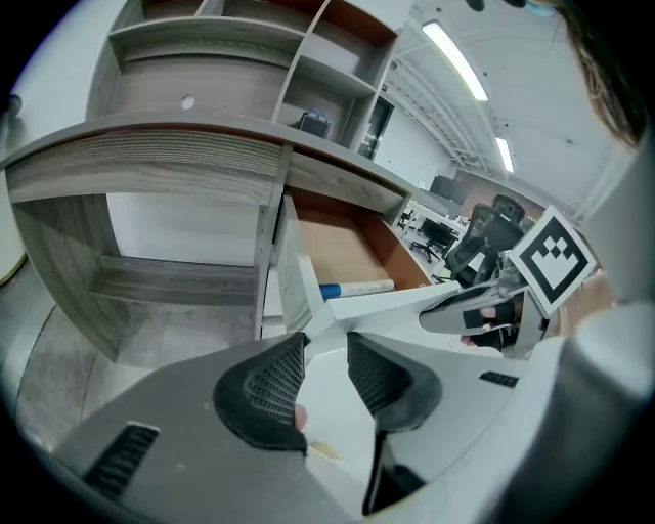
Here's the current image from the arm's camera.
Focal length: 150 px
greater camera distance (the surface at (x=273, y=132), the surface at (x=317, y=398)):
the surface at (x=317, y=398)
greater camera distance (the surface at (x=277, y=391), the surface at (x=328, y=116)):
the surface at (x=328, y=116)
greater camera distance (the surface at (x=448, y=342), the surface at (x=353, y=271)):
the surface at (x=448, y=342)
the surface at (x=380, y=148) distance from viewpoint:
116 inches
